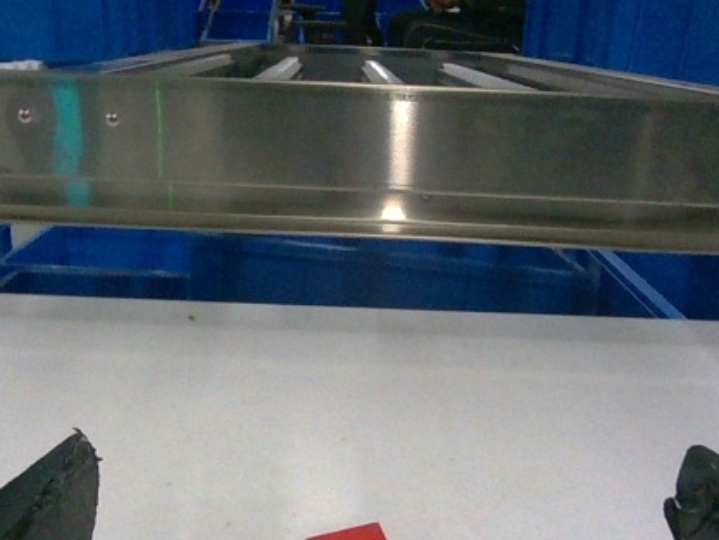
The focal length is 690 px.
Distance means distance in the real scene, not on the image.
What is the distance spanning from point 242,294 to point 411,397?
1.302 feet

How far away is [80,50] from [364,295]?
499 millimetres

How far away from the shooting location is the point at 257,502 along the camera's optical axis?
36.1 cm

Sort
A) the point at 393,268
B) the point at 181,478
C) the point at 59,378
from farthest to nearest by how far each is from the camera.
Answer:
the point at 393,268, the point at 59,378, the point at 181,478

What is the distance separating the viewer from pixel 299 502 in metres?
0.363

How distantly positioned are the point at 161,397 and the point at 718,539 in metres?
0.388

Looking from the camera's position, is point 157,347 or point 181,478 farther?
point 157,347

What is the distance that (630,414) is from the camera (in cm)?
45.3

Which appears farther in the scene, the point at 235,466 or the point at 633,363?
the point at 633,363

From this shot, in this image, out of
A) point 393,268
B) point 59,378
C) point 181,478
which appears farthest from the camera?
point 393,268

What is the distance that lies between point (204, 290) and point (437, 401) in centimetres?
43.7

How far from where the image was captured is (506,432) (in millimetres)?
427

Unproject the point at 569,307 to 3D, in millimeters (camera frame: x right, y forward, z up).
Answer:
(254, 851, -47)

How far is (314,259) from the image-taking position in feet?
2.604

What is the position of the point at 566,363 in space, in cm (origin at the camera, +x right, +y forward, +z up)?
(14.8, 50.1, -6.7)

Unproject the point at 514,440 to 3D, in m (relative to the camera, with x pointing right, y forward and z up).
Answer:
(0.094, 0.421, -0.104)

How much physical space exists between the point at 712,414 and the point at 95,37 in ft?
2.709

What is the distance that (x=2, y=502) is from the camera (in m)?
0.078

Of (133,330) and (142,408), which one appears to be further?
(133,330)

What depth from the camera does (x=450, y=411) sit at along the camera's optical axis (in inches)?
17.36

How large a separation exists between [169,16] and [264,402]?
83.6cm

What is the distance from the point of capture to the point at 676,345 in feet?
1.743

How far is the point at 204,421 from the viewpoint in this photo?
416 millimetres
